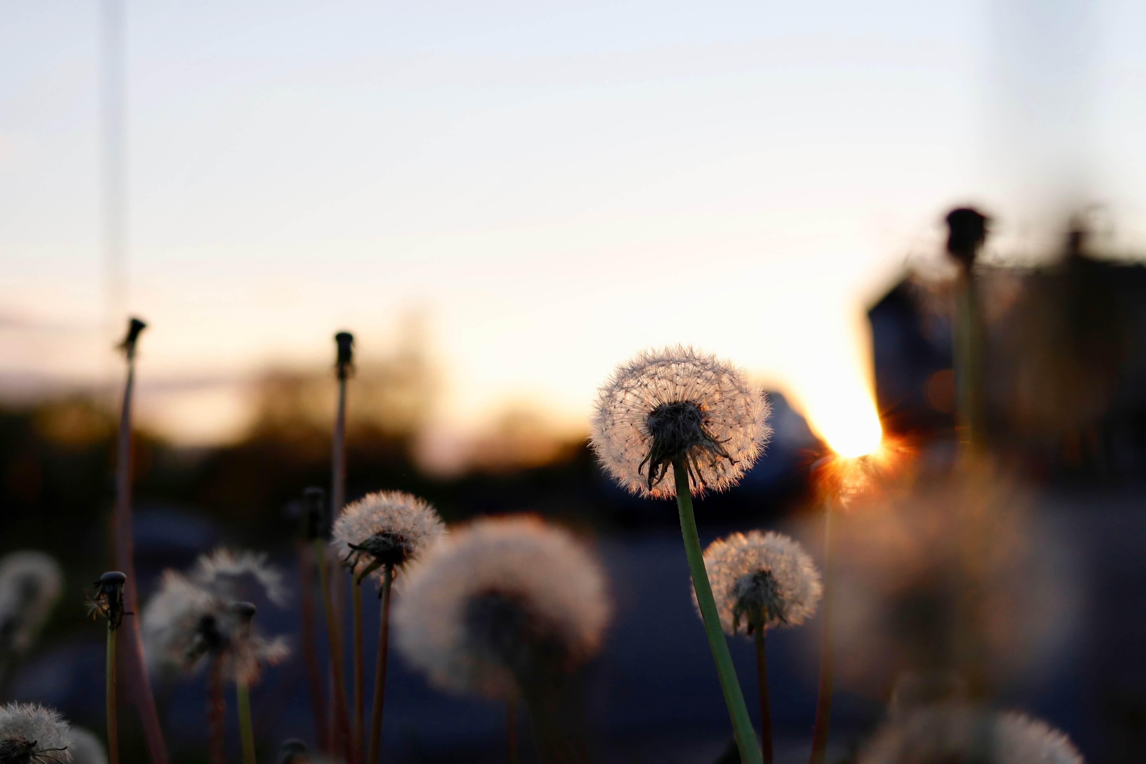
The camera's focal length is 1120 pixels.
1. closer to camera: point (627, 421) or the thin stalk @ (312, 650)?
point (627, 421)
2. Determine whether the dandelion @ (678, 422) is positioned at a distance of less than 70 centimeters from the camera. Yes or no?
yes
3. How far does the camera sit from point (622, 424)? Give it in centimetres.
30.1 centimeters
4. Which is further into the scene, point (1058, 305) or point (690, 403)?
point (690, 403)
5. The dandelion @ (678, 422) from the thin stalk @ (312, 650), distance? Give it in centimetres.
16.6 centimeters
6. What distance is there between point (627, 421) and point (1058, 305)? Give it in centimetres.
11.2 centimeters
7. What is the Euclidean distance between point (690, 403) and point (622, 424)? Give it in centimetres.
2.1 centimeters
